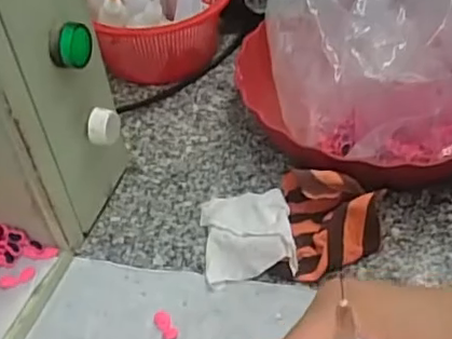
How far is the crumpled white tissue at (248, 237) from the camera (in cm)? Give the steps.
Edges: (204, 266), (296, 249)
Real size ≈ 6.8 cm
Size in the image = √((296 − 204)² + (266 − 249)²) = 94 px
Focal length ≈ 630 px
Distance = focal length × real size ÷ size in the image = 630 × 6.8 ÷ 94 = 45.6 cm
